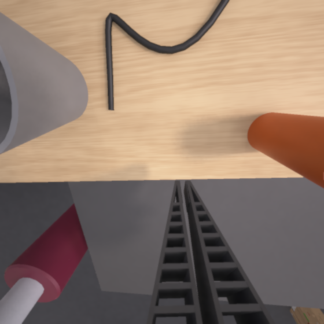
How far is the cup at (34, 87) from where the fingertips are?
a: 10.4 cm
b: 15.1 cm
=> a: 10.4 cm
